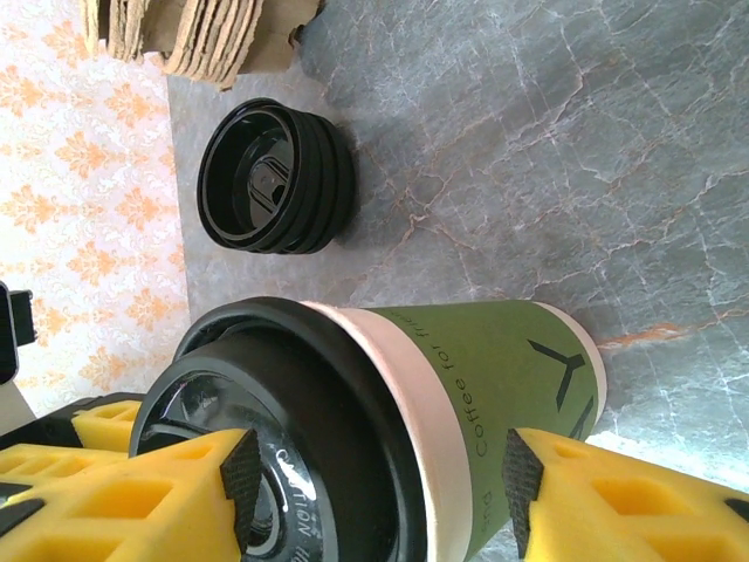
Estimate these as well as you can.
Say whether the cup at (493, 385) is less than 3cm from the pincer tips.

no

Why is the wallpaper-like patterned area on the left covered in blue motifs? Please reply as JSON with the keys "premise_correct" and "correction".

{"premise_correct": false, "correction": "The motifs on the patterned area are orange, not blue."}

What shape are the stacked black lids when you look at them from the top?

They are round.

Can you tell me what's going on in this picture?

Yellow gripper fingers are around a lidded paper coffee cup lying on a grey marbled surface, with a stack of black lids and some corrugated cardboard pieces nearby.

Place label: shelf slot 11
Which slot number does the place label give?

Shelf slot 11

